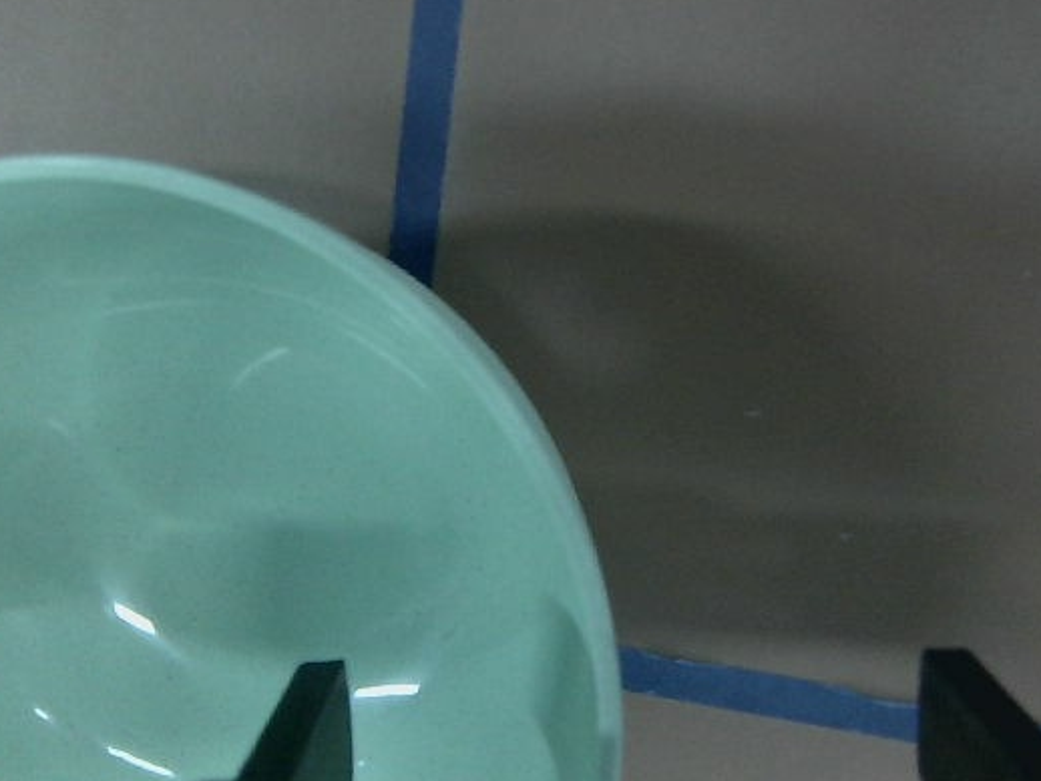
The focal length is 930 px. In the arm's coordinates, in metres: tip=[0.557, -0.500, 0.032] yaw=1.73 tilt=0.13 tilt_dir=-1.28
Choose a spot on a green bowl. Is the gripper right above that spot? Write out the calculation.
Green bowl: pixel (212, 458)
Where the gripper would land: (628, 676)
Error right in the image: about -0.084 m
Error up in the image: about 0.032 m
Image right, in the arm's axes = (cos(yaw), sin(yaw)) = (cos(1.73), sin(1.73)) = (-0.159, 0.987)
Image up, in the arm's axes = (-sin(yaw), cos(yaw)) = (-0.987, -0.159)
Move = error right * image right + error up * image up = -0.084 * (-0.159, 0.987) + 0.032 * (-0.987, -0.159) = (-0.018, -0.088) m
Goal = tip + move = (0.557, -0.500) + (-0.018, -0.088) = (0.539, -0.588) m
Distance to move = sqrt((-0.018)^2 + (-0.088)^2) = 0.090 m
Lined up (within 0.02 m)? 0.090 >= 0.02, so no
